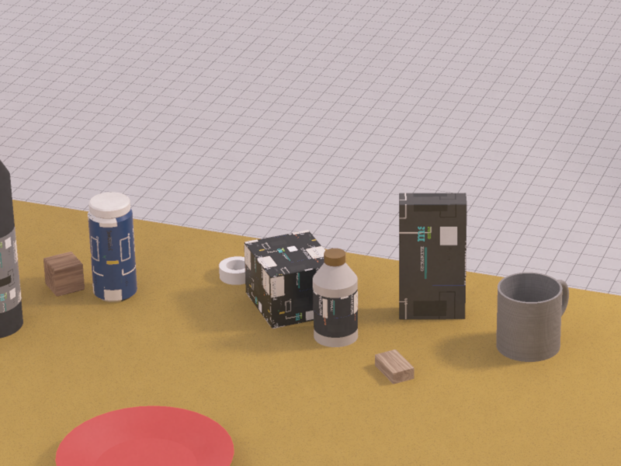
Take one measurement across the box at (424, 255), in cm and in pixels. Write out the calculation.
True span ≈ 9.3 cm
Opposite edges: (399, 255), (466, 255)
Span in the image = 466 - 399 = 67 px
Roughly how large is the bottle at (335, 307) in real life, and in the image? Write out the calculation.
True span ≈ 14.0 cm
Opposite edges: (335, 248), (335, 346)
Span in the image = 346 - 248 = 98 px
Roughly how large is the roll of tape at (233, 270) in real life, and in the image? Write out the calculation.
True span ≈ 3.6 cm
Opposite edges: (220, 271), (245, 270)
Span in the image = sqrt((245 - 220)^2 + (271 - 270)^2) = 25 px
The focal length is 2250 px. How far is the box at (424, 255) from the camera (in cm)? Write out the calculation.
Distance = focal length * true span / span in the image = 2250 * 9.3 / 67 = 312.3 cm
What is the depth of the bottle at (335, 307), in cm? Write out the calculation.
Distance = focal length * true span / span in the image = 2250 * 14.0 / 98 = 321.4 cm
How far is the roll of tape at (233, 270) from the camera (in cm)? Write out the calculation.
Distance = focal length * true span / span in the image = 2250 * 3.6 / 25 = 324.0 cm
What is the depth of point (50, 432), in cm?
294.8
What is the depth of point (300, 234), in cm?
325.1
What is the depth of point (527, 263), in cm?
490.2
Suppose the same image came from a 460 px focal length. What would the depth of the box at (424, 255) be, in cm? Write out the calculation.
Distance = focal length * true span / span in the image = 460 * 9.3 / 67 = 63.9 cm
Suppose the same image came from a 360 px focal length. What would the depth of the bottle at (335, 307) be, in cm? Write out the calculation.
Distance = focal length * true span / span in the image = 360 * 14.0 / 98 = 51.4 cm
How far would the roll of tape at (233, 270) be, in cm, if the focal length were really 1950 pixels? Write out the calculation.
Distance = focal length * true span / span in the image = 1950 * 3.6 / 25 = 280.8 cm
